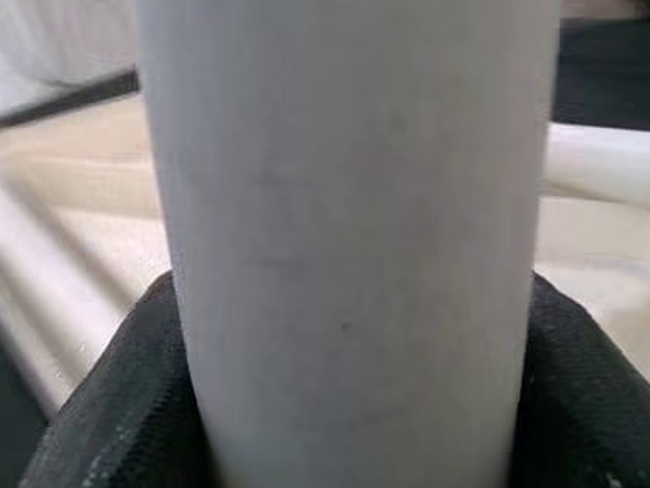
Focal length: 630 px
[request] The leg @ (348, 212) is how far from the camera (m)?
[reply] Estimated at 0.051m.
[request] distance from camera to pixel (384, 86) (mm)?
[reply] Somewhere near 49mm.
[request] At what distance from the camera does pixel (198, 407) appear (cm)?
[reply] 6.5cm or so.
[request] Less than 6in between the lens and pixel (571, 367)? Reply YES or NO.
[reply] YES
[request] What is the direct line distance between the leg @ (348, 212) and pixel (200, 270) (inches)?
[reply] I get 0.6in.
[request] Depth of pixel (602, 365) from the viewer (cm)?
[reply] Roughly 6.7cm from the viewpoint.
